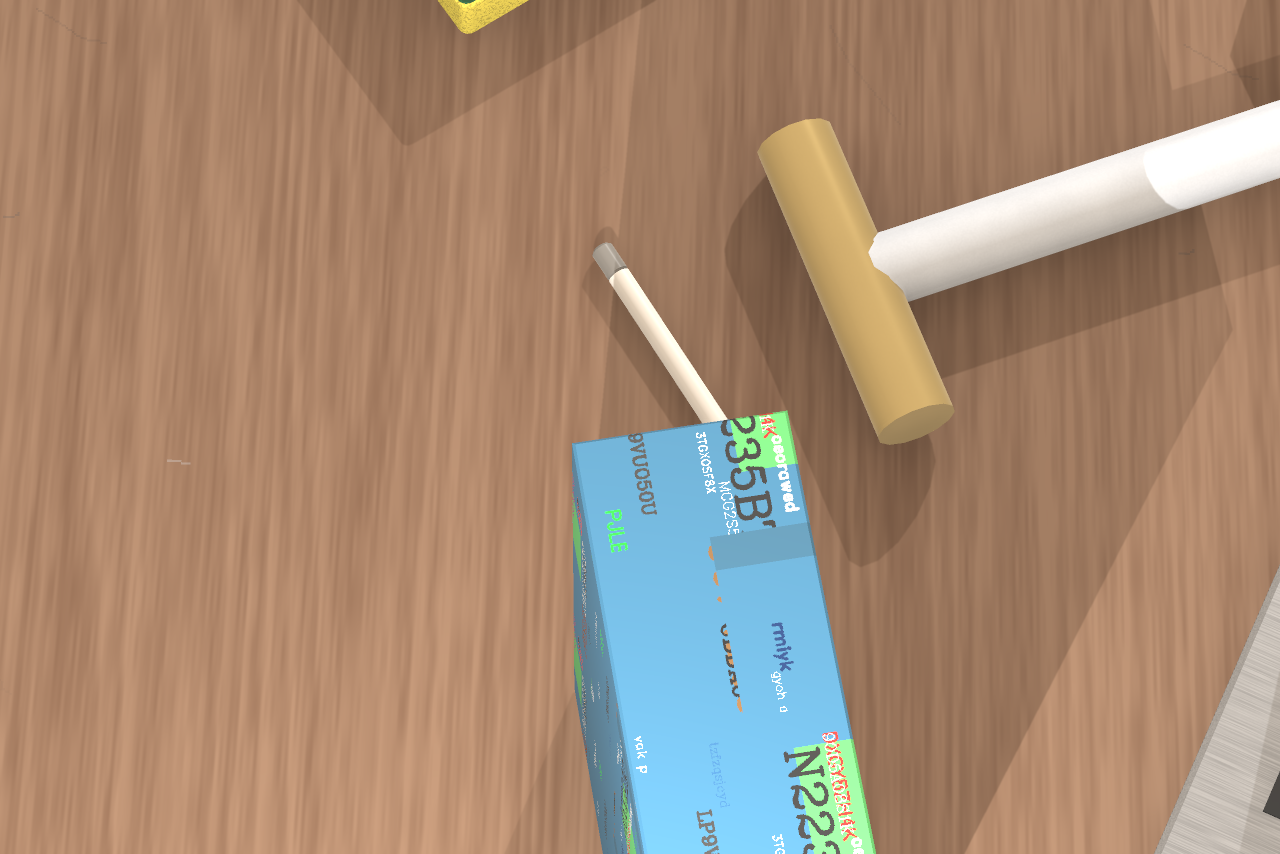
**Question:** What distance is there between the surface at (x=1268, y=847) and the surface at (x=658, y=33) (feet)? Roughly is fine.
**Answer:** 1 foot

**Question:** Please tell me the depth of the hammer at (x=978, y=239) as seen from the camera. (Unit: feet) Roughly is fine.
**Answer:** 4 feet

**Question:** How far away from the viewer does the surface at (x=631, y=424) sit (feet)? Roughly is fine.
**Answer:** 4 feet

**Question:** what depth is the surface at (x=658, y=33) at
(Unit: feet) Roughly is fine.
**Answer:** 4 feet

**Question:** What is the distance between the camera and the surface at (x=930, y=728) (feet)? Roughly is fine.
**Answer:** 4 feet

**Question:** How far back from the lens is the surface at (x=607, y=812) (feet)? Roughly is fine.
**Answer:** 4 feet

